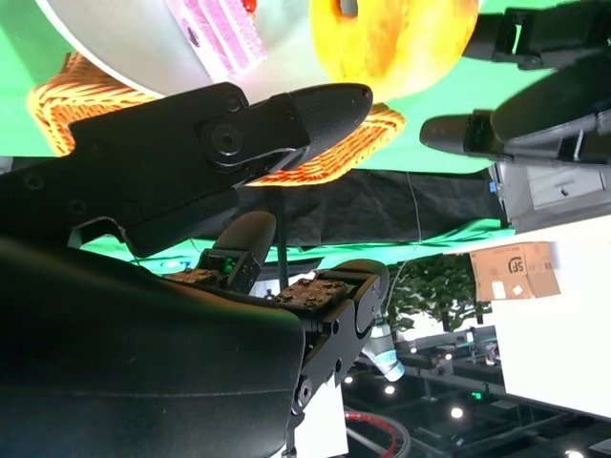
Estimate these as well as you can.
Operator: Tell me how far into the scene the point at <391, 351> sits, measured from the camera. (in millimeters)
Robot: 1278 millimeters
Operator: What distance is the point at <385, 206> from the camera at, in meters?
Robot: 1.120 meters
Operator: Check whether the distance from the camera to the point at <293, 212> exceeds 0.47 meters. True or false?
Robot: true
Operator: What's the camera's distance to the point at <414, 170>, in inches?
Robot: 29.6 inches
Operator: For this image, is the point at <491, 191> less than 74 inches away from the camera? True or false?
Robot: true
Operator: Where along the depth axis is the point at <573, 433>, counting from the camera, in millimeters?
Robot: 4228 millimeters
